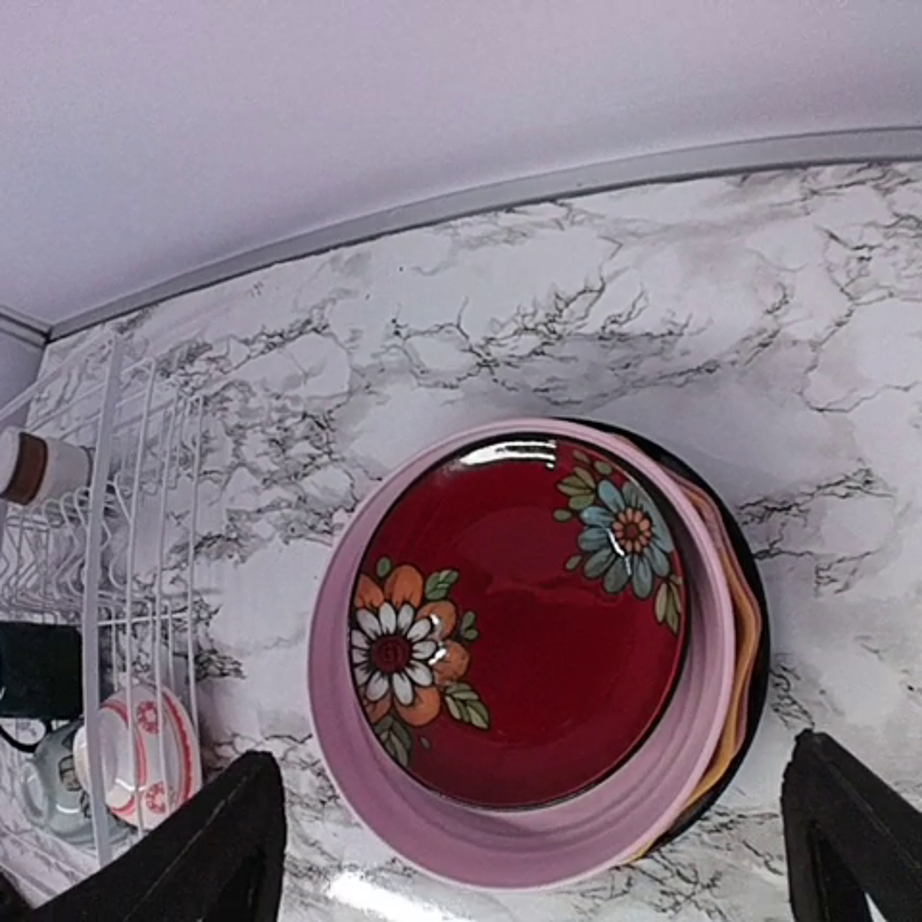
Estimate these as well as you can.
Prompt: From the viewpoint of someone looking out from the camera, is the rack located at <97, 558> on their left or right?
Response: left

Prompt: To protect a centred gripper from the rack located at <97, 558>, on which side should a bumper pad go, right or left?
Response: left

